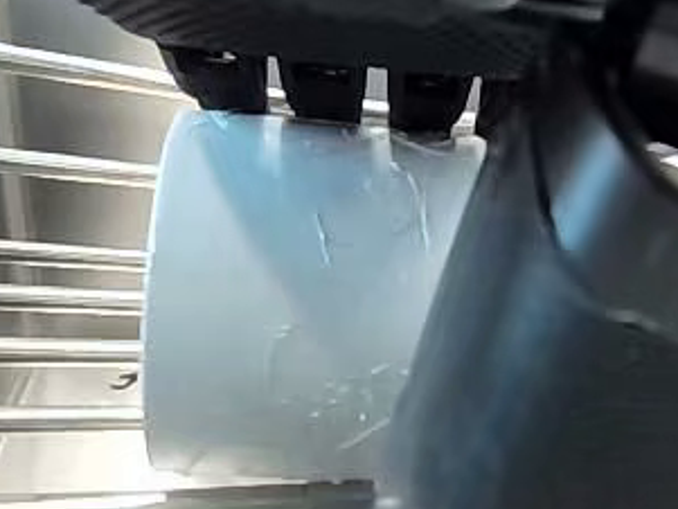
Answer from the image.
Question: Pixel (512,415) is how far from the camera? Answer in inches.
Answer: 2.5 in

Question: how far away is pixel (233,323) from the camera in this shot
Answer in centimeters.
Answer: 10.2 cm

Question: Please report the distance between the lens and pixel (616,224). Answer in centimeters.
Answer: 5.2 cm

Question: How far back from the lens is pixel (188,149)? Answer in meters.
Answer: 0.110 m

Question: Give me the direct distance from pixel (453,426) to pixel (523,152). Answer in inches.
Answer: 1.1 in

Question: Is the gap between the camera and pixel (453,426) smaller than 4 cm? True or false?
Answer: false

